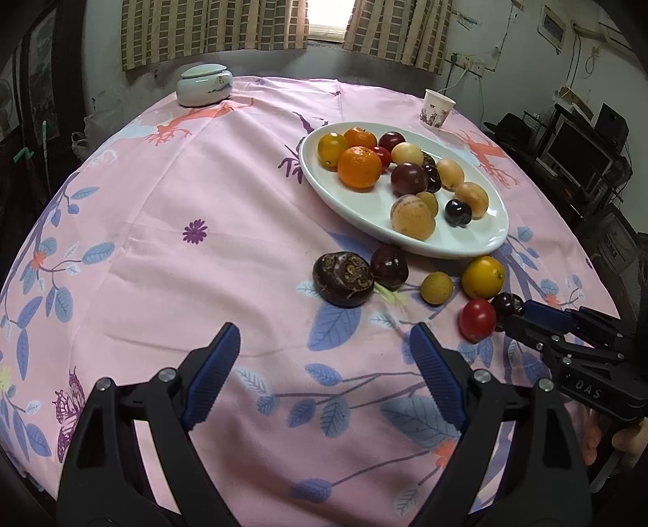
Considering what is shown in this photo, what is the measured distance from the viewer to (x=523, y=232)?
26.0 cm

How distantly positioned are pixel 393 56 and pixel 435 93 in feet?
1.792

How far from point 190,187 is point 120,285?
0.432 feet

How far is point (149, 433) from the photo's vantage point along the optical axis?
0.093 meters

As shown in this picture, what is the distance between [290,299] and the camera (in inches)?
6.73

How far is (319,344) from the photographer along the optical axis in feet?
0.500

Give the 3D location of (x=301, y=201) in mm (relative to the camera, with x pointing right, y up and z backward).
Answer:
(-22, 54, -236)

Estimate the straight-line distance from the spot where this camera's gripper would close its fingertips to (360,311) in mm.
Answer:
49

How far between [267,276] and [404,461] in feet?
0.519

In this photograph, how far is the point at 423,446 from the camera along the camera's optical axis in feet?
0.360

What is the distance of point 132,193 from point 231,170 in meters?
0.125

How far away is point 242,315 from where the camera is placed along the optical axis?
157 mm

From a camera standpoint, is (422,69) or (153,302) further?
(422,69)

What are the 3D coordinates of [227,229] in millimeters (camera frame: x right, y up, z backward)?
(-85, 25, -206)

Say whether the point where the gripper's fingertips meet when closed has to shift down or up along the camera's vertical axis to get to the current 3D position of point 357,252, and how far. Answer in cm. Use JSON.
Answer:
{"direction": "up", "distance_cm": 3.9}

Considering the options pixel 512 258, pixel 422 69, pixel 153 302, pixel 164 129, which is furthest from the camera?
pixel 422 69

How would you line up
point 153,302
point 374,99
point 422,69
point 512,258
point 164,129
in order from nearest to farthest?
point 153,302, point 512,258, point 164,129, point 374,99, point 422,69

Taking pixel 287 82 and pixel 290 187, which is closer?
pixel 290 187

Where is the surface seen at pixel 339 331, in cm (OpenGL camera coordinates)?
(1.0, -4.9, -16.0)

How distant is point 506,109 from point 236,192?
1591mm

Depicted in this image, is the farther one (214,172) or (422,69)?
(422,69)

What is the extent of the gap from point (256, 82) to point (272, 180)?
51.6 centimetres

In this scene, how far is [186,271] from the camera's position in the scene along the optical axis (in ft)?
0.565

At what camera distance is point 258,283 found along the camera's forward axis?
0.577 feet

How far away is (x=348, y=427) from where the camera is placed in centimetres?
11.9

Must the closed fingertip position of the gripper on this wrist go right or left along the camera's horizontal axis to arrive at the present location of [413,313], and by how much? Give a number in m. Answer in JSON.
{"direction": "right", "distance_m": 0.067}

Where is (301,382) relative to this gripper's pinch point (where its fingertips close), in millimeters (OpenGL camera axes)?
(-13, -39, -4)
